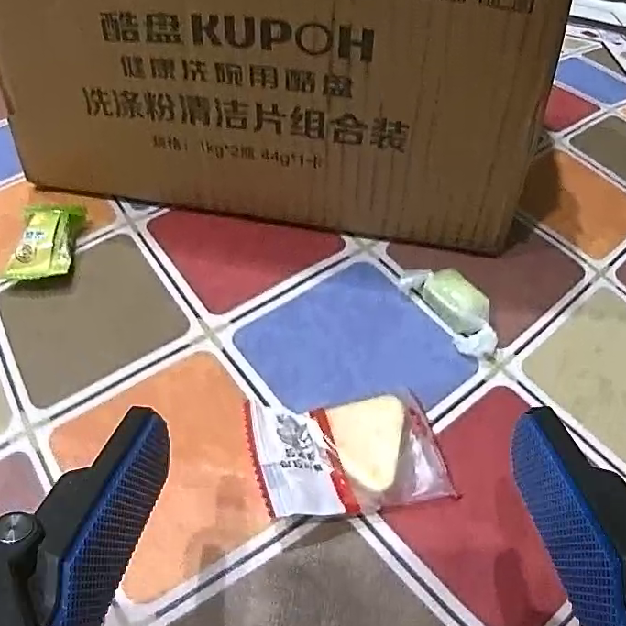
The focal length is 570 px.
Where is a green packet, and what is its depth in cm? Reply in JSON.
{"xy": [44, 253], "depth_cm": 21.1}
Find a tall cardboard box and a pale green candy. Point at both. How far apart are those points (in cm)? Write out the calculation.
Tall cardboard box: pixel (298, 34), depth ~ 17.8 cm
Pale green candy: pixel (461, 307), depth ~ 20.4 cm
Gap across the image ~ 10.9 cm
Depth gap = 20.4 - 17.8 = 2.6 cm
Distance = sqrt(gap across the image**2 + depth gap**2) = sqrt(10.9**2 + 2.6**2) = 11.2 cm
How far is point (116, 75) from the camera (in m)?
0.20
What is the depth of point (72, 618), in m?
0.06
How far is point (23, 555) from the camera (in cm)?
6.5
